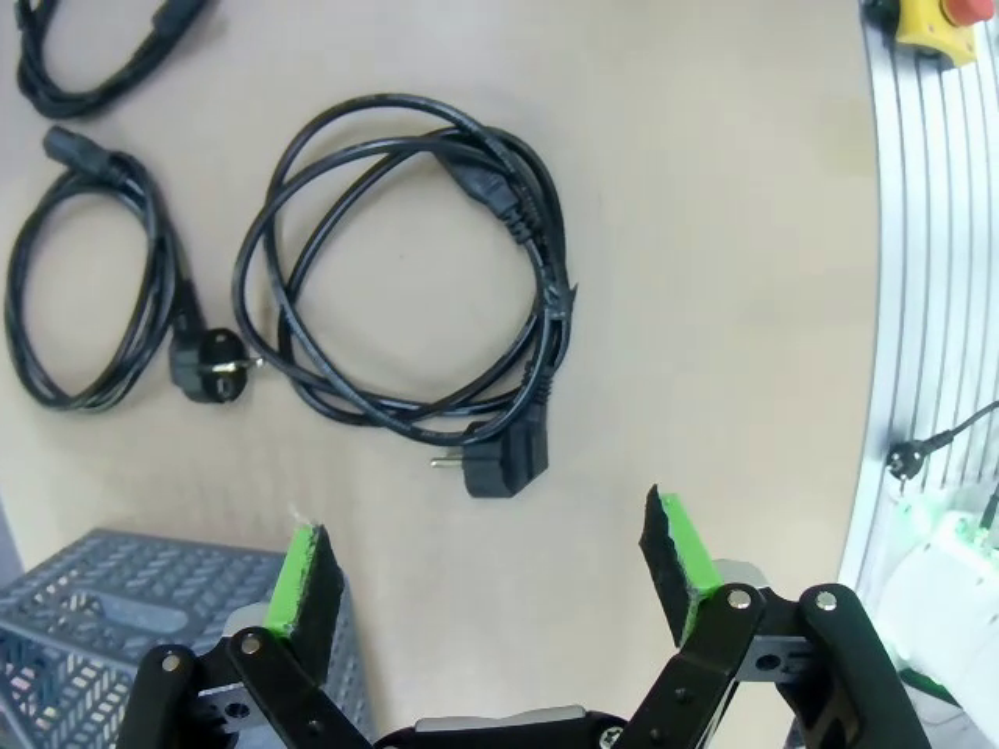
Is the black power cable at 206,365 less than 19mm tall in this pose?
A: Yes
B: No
B

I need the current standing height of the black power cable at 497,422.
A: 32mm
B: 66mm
A

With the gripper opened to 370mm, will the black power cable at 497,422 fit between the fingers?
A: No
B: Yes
B

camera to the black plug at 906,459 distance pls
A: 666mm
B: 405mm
B

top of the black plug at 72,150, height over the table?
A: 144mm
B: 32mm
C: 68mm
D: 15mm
B

